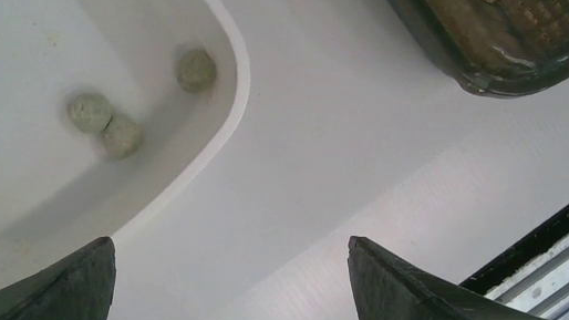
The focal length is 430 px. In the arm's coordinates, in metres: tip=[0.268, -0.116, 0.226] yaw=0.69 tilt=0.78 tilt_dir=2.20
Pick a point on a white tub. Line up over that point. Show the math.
White tub: at (3, 21)
Where the gripper would land: (219, 191)
Error right in the picture ≈ -0.165 m
Error up in the picture ≈ 0.136 m
Picture right, in the arm's axes = (cos(yaw), sin(yaw)) = (cos(0.69), sin(0.69)) = (0.771, 0.637)
Picture up, in the arm's axes = (-sin(yaw), cos(yaw)) = (-0.637, 0.771)
Move = error right * picture right + error up * picture up = -0.165 * (0.771, 0.637) + 0.136 * (-0.637, 0.771) = (-0.214, 0.000) m
New position = tip + move = (0.268, -0.116) + (-0.214, 0.000) = (0.054, -0.116) m
Distance to move = sqrt((-0.214)^2 + 0.000^2) = 0.214 m
Lined up before moving (within 0.02 m)? 0.214 >= 0.02, so no
